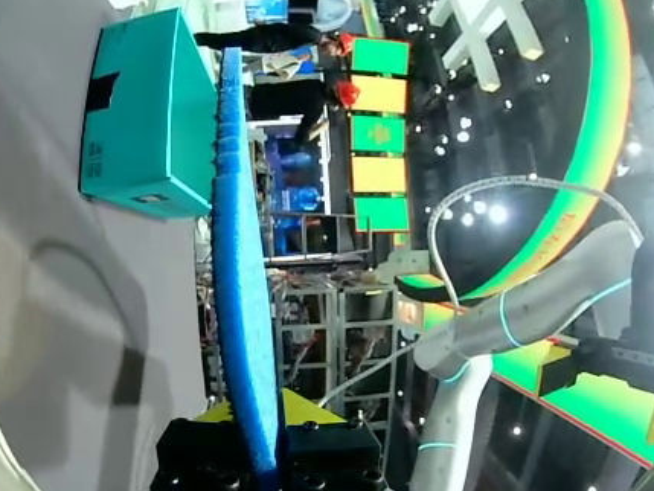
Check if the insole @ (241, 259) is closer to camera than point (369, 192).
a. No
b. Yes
b
